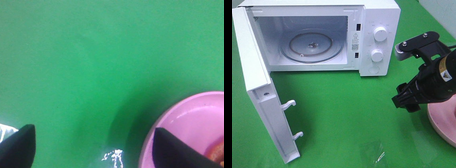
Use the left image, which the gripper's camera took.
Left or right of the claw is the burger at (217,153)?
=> right
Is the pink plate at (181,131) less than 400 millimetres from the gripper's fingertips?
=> yes
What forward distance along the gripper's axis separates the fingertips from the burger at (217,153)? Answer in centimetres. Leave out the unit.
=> 10.4
